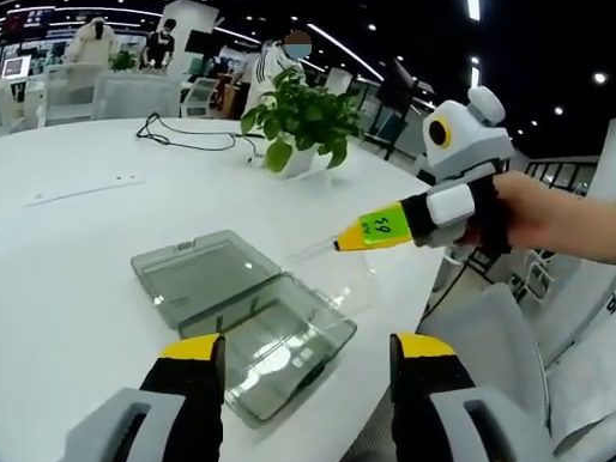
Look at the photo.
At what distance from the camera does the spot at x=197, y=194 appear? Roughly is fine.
about 480mm
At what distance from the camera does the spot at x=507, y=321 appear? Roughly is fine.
about 227mm
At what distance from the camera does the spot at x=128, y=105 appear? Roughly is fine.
about 816mm
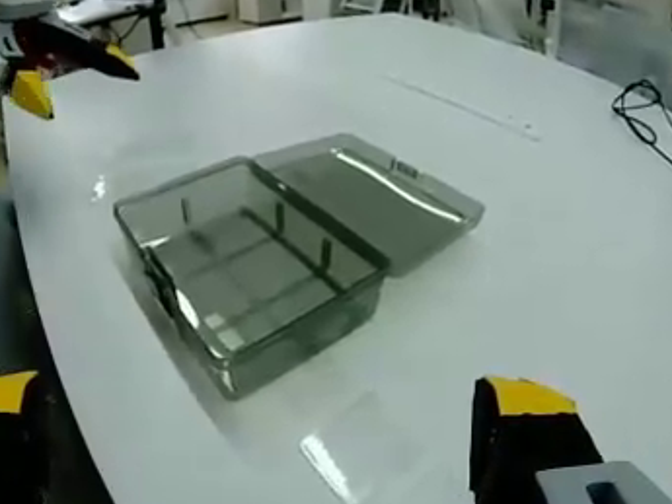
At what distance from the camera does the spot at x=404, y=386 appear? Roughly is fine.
about 227mm
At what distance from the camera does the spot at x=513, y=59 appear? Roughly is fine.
about 845mm
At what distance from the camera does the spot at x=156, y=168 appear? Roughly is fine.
about 385mm
